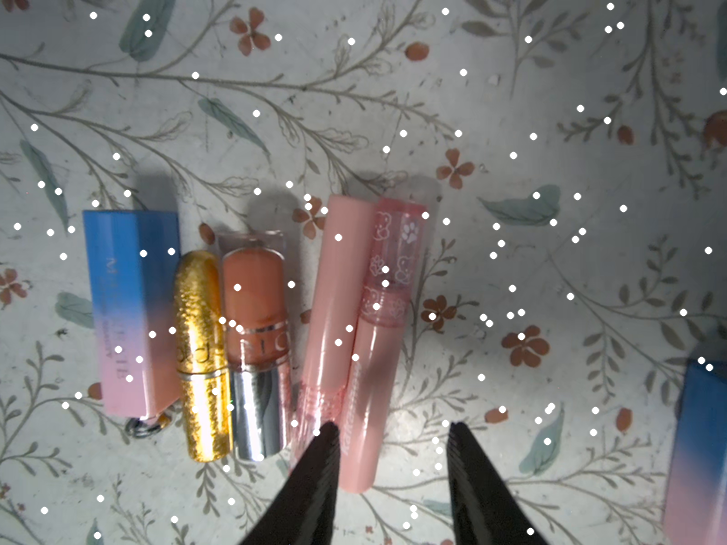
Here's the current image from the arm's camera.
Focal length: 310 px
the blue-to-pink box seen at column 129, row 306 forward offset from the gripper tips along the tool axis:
1 inch
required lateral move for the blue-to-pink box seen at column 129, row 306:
left
